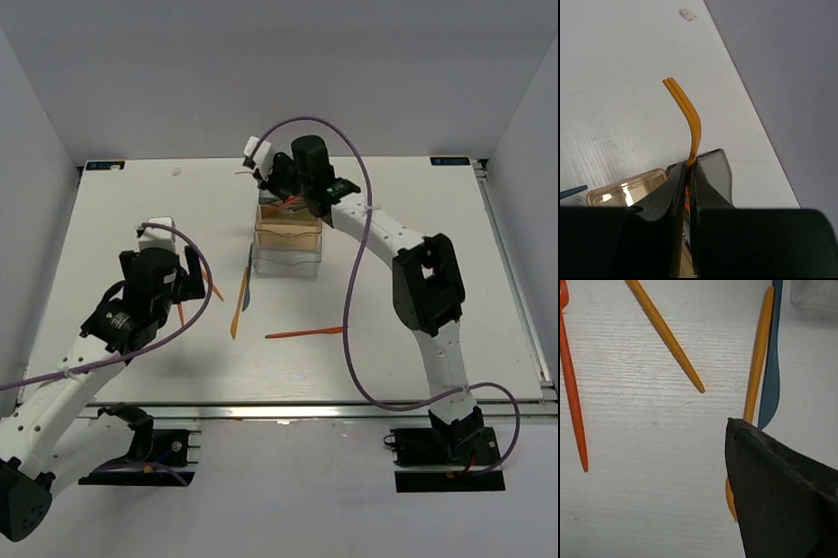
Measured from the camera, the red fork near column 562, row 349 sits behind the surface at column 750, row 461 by 19.3 centimeters.
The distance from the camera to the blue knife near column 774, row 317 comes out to 35.9 centimeters.
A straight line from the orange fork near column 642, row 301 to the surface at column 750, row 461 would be 24.4 centimeters long.
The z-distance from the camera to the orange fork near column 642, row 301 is 33.5 centimeters.
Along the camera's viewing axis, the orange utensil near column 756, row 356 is 35.2 centimeters out.
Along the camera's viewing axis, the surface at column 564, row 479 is 31.5 centimeters out.
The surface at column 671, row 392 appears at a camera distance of 33.7 centimeters.
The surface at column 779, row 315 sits 36.0 centimeters from the camera.
